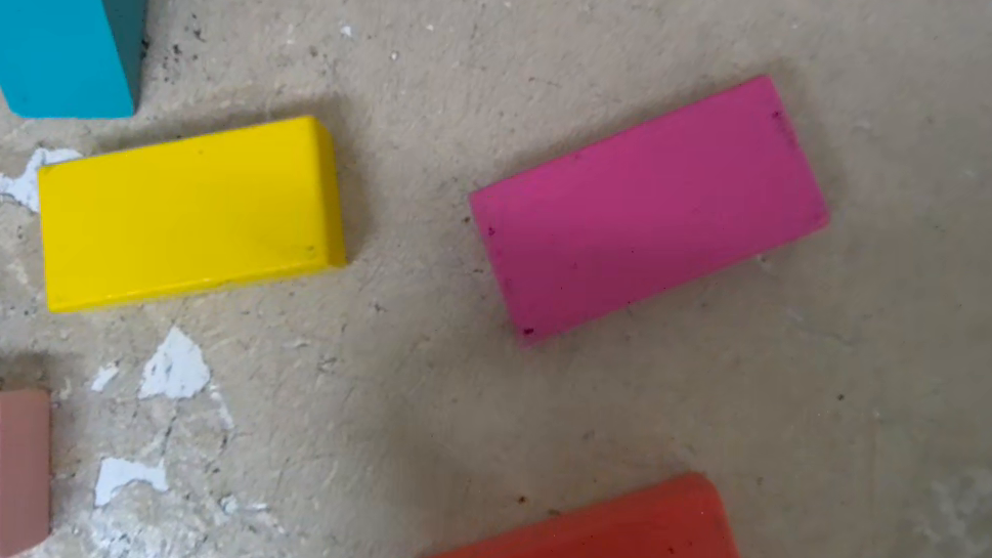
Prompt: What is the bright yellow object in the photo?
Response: A rectangular block

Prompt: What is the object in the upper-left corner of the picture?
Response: It is a blue block that is only partly in view.

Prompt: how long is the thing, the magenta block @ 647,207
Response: about 6.0 cm

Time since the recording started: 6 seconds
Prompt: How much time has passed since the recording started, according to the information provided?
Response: 6 seconds

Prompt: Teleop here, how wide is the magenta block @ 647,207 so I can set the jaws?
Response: about 2.8 cm

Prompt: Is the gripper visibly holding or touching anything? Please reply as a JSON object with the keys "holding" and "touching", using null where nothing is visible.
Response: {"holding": null, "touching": null}

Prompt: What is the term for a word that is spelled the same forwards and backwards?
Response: Such a word is called a palindrome.

